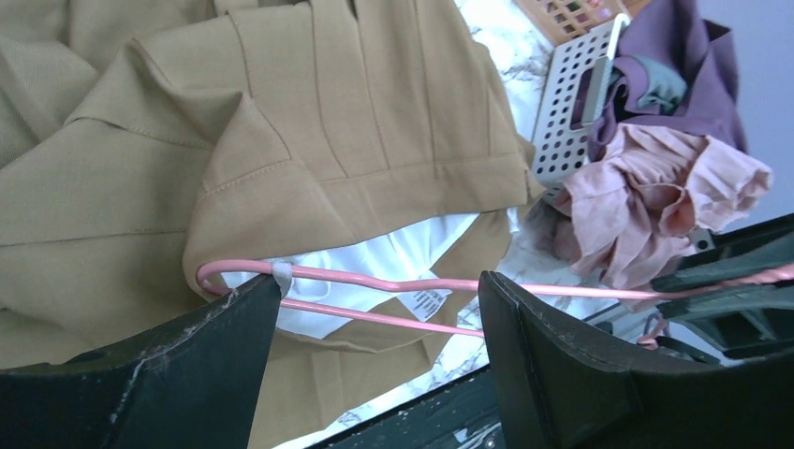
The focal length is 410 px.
**Is the white basket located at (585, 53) less than 20 centimetres from where the fingers end? Return a boolean.**
false

